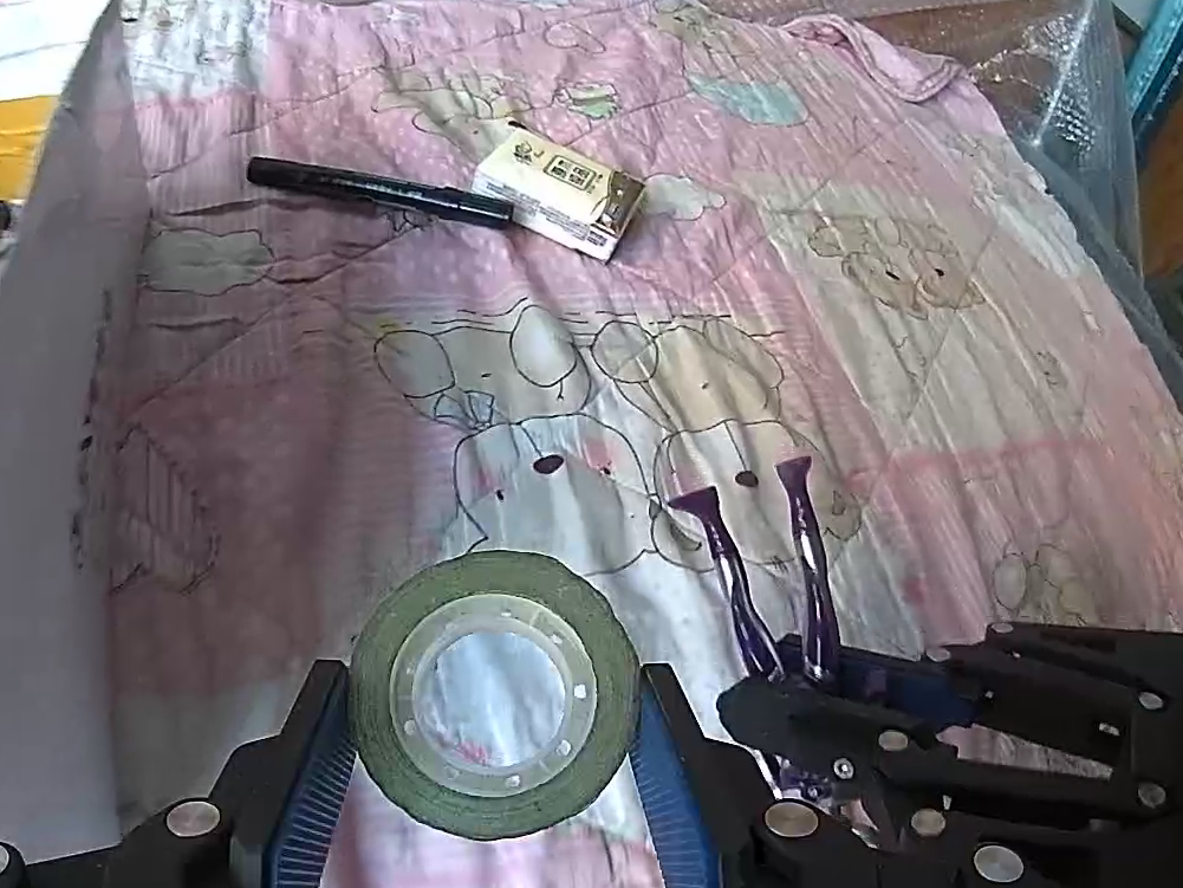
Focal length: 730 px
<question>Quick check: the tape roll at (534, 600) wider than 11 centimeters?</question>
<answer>nope</answer>
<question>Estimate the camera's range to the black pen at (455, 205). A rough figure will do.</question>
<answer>13 inches or so.</answer>
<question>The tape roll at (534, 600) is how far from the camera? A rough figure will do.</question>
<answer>5 inches.</answer>
